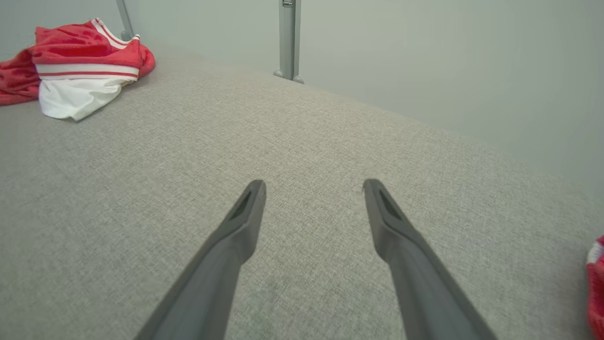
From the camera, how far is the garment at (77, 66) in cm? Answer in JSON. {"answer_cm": 27.8}
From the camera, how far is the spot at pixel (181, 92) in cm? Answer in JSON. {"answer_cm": 30.6}
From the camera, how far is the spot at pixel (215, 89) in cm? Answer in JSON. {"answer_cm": 32.2}
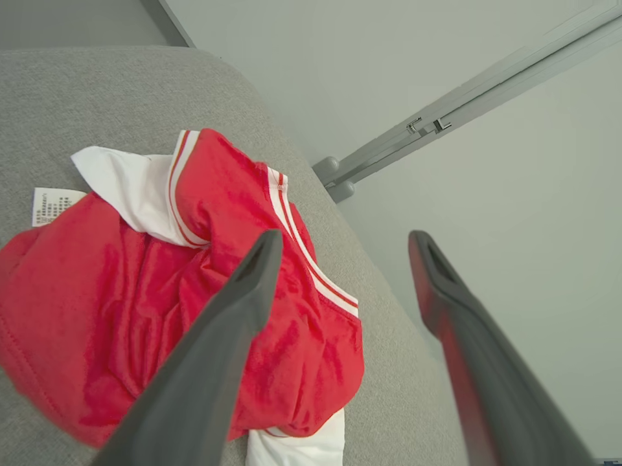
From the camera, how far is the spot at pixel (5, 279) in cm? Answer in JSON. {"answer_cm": 15.2}
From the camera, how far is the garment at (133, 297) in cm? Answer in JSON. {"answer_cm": 18.3}
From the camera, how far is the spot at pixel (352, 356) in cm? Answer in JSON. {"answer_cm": 25.6}
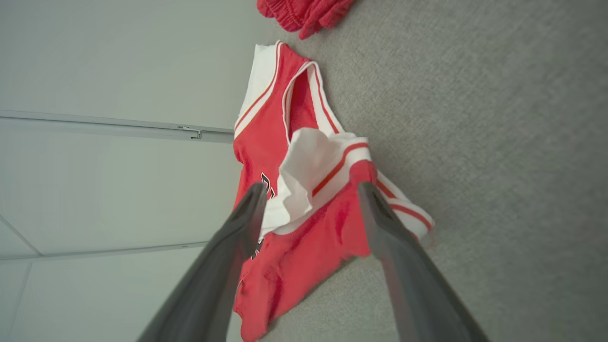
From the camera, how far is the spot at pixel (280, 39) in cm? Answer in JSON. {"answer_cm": 24.1}
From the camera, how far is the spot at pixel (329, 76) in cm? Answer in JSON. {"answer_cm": 17.1}
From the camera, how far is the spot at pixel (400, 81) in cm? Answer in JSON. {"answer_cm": 12.2}
